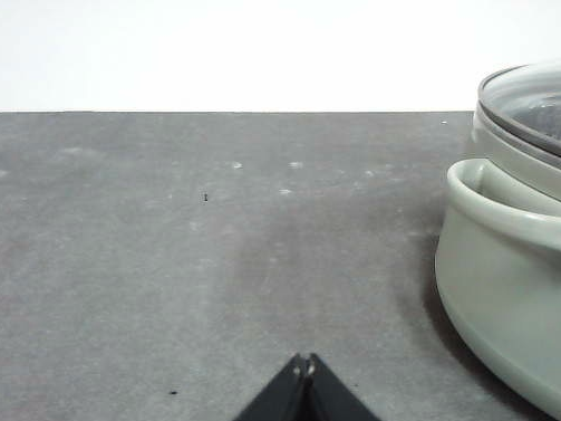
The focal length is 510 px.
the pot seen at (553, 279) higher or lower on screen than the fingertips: higher
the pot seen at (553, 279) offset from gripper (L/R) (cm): right by 10.6
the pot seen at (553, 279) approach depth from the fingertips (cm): 8.6
